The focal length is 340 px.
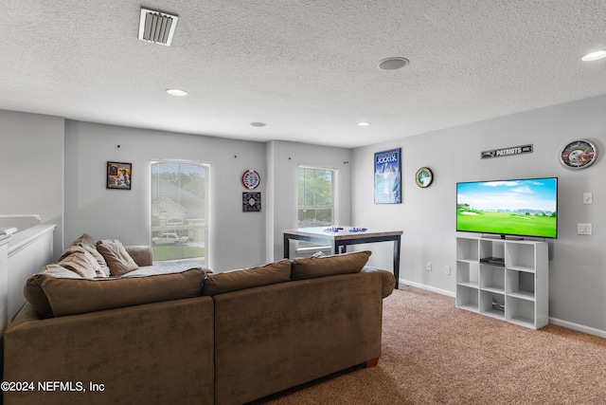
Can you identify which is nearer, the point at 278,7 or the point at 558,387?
the point at 278,7

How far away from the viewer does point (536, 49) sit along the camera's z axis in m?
2.35

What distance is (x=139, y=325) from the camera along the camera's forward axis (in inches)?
70.2

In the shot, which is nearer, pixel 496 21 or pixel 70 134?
pixel 496 21

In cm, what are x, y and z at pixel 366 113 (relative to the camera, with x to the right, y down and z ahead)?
(75, -105, 401)

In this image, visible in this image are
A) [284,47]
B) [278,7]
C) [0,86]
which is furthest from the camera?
[0,86]

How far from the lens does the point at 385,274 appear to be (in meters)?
2.75

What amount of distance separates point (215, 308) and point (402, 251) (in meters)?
4.11

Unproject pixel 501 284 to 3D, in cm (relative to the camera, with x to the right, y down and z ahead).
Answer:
(236, 97, 405)

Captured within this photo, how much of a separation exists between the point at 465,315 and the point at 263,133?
361cm

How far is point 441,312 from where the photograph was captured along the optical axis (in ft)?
13.2

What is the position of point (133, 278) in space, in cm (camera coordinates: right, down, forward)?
(-95, 43, 192)

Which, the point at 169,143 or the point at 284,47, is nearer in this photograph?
the point at 284,47

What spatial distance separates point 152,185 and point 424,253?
4.16 m

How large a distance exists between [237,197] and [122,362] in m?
3.97

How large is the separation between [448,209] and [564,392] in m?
2.75

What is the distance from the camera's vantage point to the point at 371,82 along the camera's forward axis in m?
3.00

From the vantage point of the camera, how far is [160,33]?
6.96 feet

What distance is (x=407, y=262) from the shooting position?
5.43 metres

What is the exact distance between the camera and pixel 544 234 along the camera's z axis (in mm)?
3568

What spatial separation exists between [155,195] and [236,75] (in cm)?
283

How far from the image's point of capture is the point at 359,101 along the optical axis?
11.8 feet

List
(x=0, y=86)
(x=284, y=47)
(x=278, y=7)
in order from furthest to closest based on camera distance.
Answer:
(x=0, y=86)
(x=284, y=47)
(x=278, y=7)
